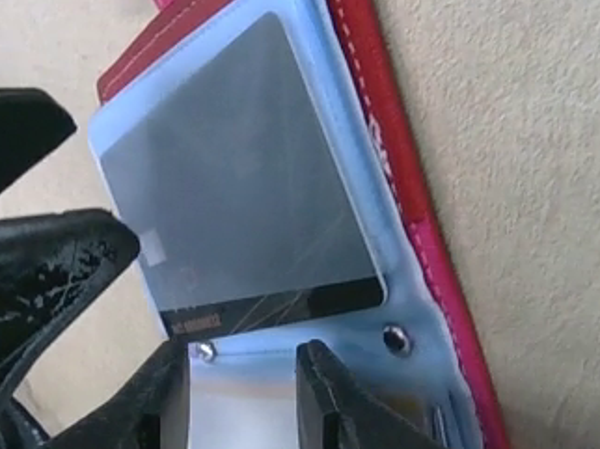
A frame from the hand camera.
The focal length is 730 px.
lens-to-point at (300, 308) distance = 14.7 centimetres
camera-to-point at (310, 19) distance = 12.4 centimetres
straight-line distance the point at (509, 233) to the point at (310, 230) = 3.8 centimetres
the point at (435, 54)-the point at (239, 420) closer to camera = the point at (435, 54)
